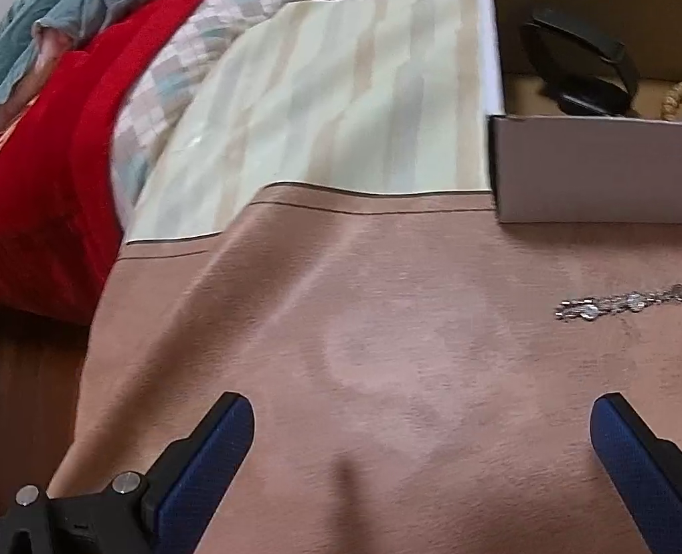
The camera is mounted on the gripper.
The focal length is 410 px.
Measured from the camera, the spot at pixel 144,360 is 192 millimetres away.
Measured from the camera, the spot at pixel 274,63 is 303 millimetres away.
Measured from the camera, the spot at pixel 173,189 is 267 millimetres away.
Measured from the camera, the spot at pixel 110,134 is 293 millimetres away.
Measured from the camera, the spot at pixel 428,98 is 220 millimetres away.
Measured from the camera, the spot at pixel 567,88 is 185 millimetres away.
